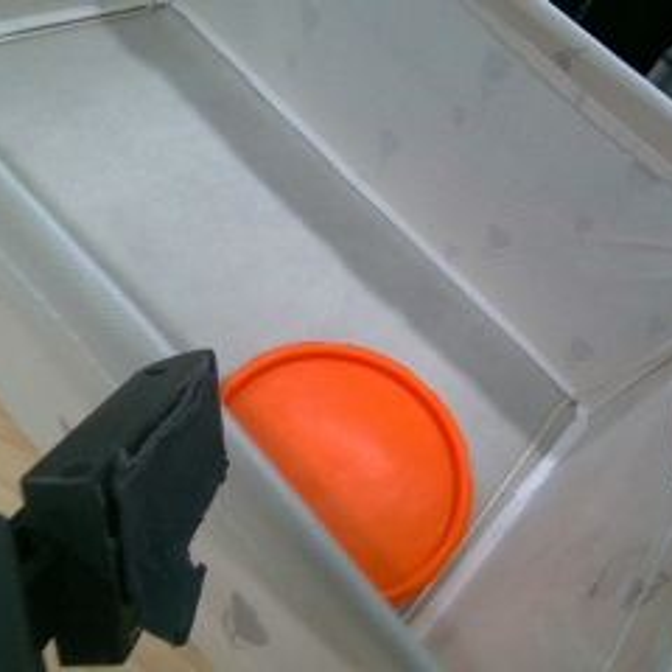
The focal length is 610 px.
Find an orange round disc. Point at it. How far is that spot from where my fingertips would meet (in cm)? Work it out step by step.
Where the fingertips would meet: at (450, 371), depth ≈ 11.2 cm
Orange round disc: at (348, 421), depth ≈ 33.3 cm
Forward = object depth - fingertip depth = 33.3 - 11.2 = 22.1 cm
Right of the fingertips ≈ -3.8 cm
Down from the fingertips ≈ 4.0 cm
Straight-line distance = √(forward² + right² + down²) = √(22.1² + (-3.8)² + 4.0²) = 22.8 cm
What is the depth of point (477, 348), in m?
0.41
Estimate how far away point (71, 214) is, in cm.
35.7
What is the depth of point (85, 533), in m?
0.06
